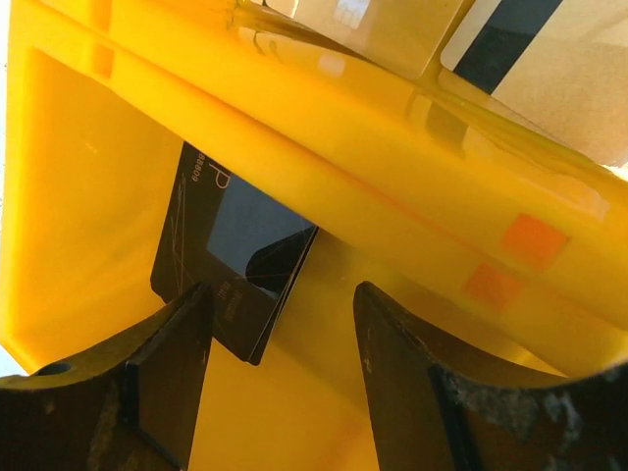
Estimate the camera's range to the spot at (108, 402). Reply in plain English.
It's roughly 6.1 cm from the lens.
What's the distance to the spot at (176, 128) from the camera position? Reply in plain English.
The depth is 8.2 cm.
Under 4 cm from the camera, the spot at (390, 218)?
no
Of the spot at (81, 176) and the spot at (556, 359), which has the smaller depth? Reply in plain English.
The spot at (556, 359) is nearer.
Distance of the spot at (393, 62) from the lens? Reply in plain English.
The depth is 12.5 cm.
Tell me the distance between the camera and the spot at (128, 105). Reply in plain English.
12.9 cm from the camera.
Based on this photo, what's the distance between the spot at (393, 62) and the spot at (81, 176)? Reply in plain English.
About 10.1 cm, straight-line.
